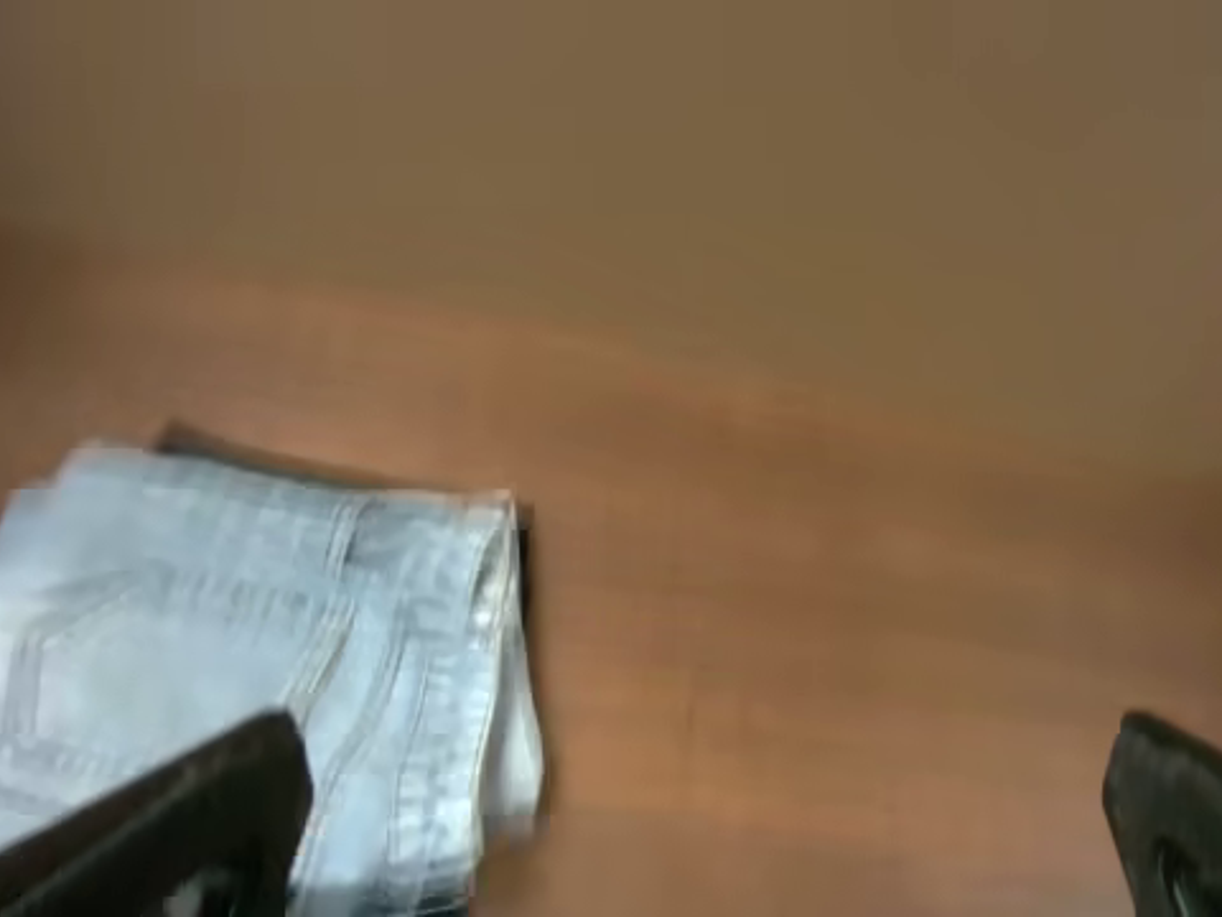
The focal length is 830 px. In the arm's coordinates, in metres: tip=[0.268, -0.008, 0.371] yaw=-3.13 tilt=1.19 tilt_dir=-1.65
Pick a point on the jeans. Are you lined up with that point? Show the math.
Jeans: at (232, 638)
Going straight down, the gripper lands: below the picture
Gap right in the picture ≈ -0.184 m
Gap up in the picture ≈ 0.174 m
Picture right, in the arm's axes = (cos(yaw), sin(yaw)) = (cos(-3.13), sin(-3.13)) = (-1.000, -0.012)
Picture up, in the arm's axes = (-sin(yaw), cos(yaw)) = (0.012, -1.000)
Move = gap right × picture right + gap up × picture up = -0.184 × (-1.000, -0.012) + 0.174 × (0.012, -1.000) = (0.186, -0.172) m
New position = tip + move = (0.268, -0.008) + (0.186, -0.172) = (0.454, -0.180) m
Distance to move = √(0.186² + (-0.172)²) = 0.253 m
Lined up (within 0.02 m)? 0.253 ≥ 0.02, so no
